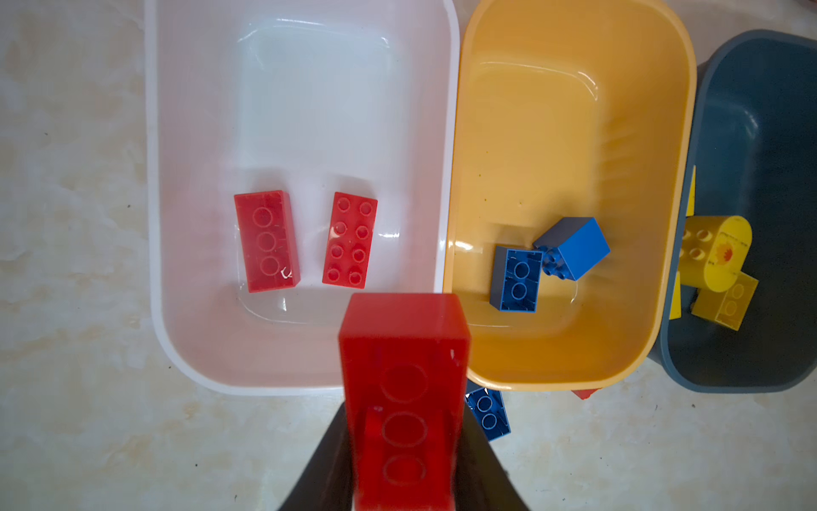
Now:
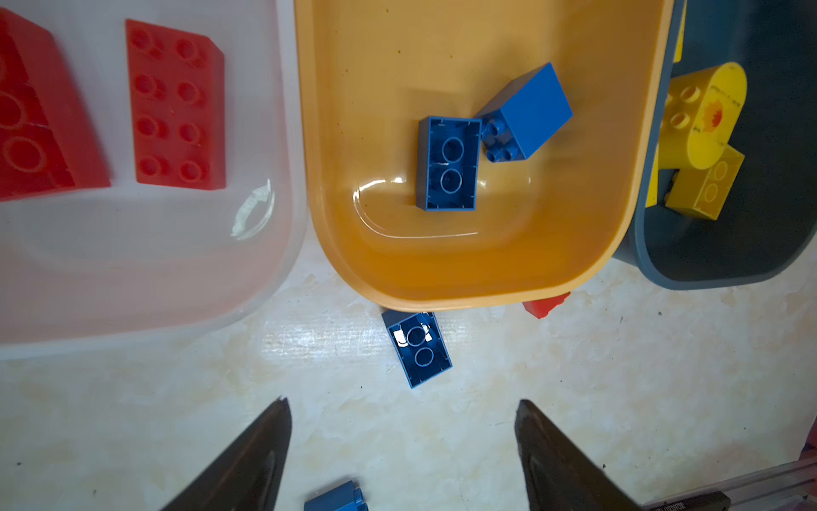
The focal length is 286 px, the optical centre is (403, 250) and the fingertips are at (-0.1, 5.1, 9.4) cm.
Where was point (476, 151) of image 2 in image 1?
[538, 272]
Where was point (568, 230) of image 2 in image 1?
[607, 334]
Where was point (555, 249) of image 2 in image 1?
[596, 348]
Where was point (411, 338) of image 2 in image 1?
[481, 405]
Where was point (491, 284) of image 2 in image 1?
[545, 373]
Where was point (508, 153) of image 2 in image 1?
[562, 274]
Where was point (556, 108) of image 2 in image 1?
[598, 248]
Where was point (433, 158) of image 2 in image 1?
[507, 275]
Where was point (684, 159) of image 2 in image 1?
[703, 283]
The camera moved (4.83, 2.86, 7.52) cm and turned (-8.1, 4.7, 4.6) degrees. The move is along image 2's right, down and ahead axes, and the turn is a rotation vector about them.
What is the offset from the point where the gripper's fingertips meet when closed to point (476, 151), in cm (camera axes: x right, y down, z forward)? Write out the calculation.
Match in image 1: (538, 272)
Lens distortion: small, but non-square pixels can throw off triangulation
Depth by eye ≈ 16.4 cm
Right of the camera ≈ 4.2 cm
Down from the camera ≈ -5.3 cm
Offset = (right, down, depth) − fingertips = (4.2, -5.3, 16.4) − (-0.1, 5.1, 9.4) = (4.3, -10.4, 7.0) cm
Between the fingers? no
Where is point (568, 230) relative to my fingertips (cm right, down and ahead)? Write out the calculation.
Match in image 1: (607, 334)
Lens distortion: small, but non-square pixels can throw off triangulation
Depth by eye ≈ 17.6 cm
Right of the camera = (x − centre x) × depth ÷ focal length = (568 − 403) × 17.6 ÷ 286 = 10.2 cm
Down from the camera = (y − centre y) × depth ÷ focal length = (230 − 250) × 17.6 ÷ 286 = -1.2 cm
Offset = (right, down, depth) − fingertips = (10.2, -1.2, 17.6) − (-0.1, 5.1, 9.4) = (10.3, -6.3, 8.2) cm
Between the fingers? no
